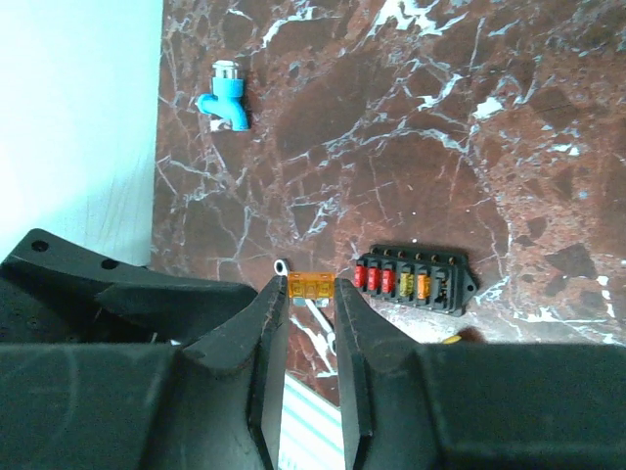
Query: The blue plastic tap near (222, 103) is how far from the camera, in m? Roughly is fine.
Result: 0.49
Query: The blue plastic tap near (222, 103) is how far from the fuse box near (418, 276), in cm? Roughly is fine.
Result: 34
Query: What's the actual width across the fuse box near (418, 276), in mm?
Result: 51
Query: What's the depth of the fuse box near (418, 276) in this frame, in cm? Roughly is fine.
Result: 31
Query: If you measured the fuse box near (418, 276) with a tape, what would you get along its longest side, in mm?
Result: 101
